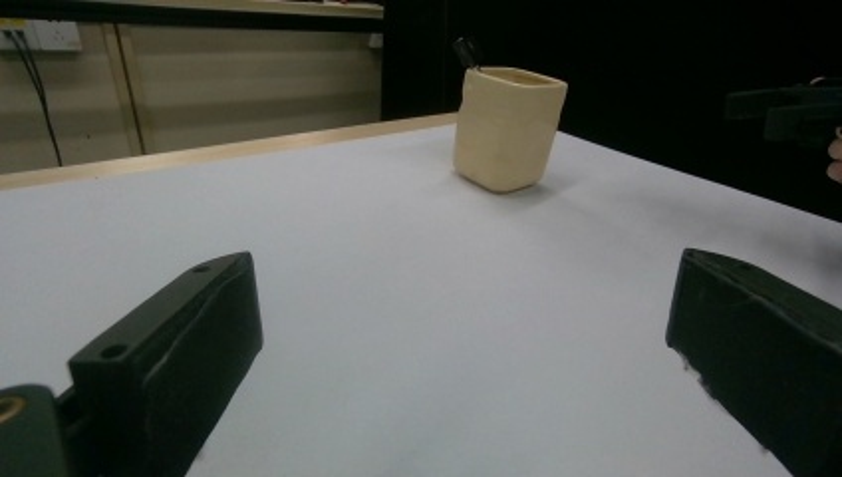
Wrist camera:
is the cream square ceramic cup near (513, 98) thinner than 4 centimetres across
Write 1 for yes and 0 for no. 0
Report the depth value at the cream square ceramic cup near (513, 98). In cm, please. 39.0 centimetres
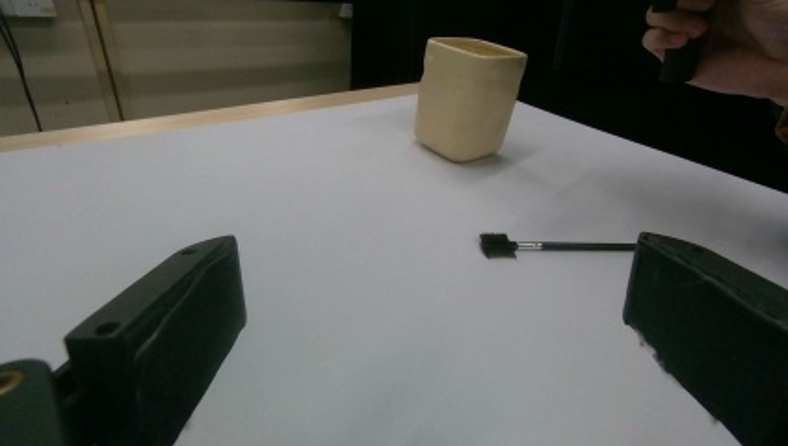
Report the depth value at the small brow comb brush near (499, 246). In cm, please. 30.3 centimetres
